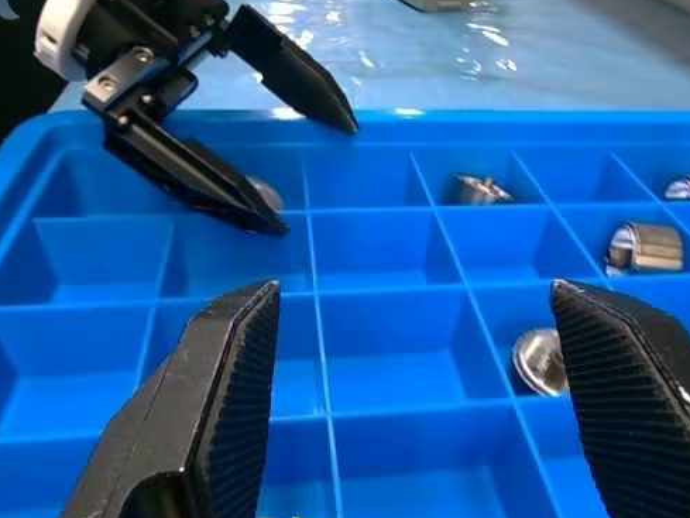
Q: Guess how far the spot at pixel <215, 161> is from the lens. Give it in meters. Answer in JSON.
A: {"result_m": 0.209}
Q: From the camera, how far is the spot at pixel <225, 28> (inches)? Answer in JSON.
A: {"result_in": 9.5}
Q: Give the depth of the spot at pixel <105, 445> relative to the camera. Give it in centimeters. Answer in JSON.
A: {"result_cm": 6.4}
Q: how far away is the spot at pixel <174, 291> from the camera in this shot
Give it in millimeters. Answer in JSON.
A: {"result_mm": 212}
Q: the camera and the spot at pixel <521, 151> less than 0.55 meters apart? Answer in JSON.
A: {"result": true}
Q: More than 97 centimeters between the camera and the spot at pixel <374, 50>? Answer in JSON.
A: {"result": false}
